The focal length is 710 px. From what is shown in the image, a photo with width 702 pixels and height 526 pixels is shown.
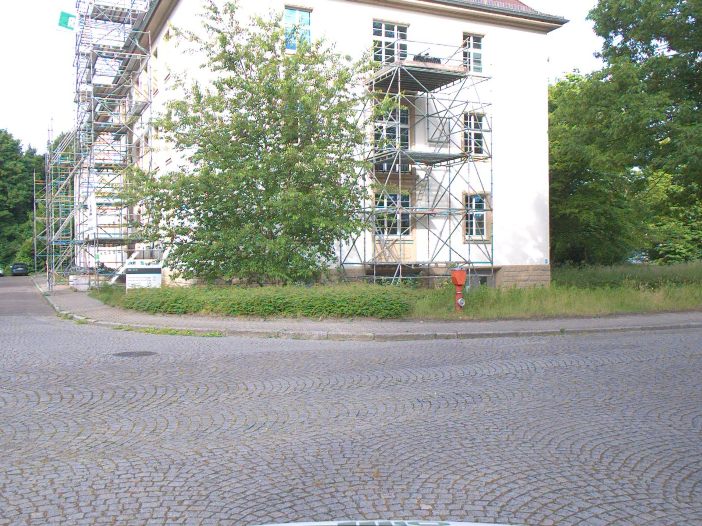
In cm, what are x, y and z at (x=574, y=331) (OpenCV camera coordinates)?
(489, 142, 1547)

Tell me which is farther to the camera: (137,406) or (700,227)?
(700,227)

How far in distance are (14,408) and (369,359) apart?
4.88 metres

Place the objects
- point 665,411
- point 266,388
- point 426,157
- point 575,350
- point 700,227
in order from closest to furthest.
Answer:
point 665,411 < point 266,388 < point 575,350 < point 426,157 < point 700,227

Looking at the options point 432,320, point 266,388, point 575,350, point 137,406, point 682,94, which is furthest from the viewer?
point 682,94

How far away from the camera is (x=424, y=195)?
3074 centimetres

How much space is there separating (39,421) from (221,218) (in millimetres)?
15137

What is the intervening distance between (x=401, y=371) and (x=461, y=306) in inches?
342

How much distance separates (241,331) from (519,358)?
24.5ft

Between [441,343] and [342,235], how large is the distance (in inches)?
465

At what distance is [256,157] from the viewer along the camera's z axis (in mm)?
22779

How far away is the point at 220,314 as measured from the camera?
1853cm

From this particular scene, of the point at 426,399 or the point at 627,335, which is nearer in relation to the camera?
the point at 426,399

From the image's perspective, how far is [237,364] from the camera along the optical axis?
10.3m

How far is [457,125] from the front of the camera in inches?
1234

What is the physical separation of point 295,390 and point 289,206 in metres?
12.7

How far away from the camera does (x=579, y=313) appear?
17523mm

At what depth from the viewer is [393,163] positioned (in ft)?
86.2

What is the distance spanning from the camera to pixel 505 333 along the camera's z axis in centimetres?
1521

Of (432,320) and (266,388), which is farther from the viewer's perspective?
(432,320)

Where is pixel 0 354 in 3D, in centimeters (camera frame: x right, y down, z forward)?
(-595, 148, 1208)

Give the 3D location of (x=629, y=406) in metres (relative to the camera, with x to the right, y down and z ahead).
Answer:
(2.82, 1.39, 7.16)

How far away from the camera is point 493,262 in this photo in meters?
32.2
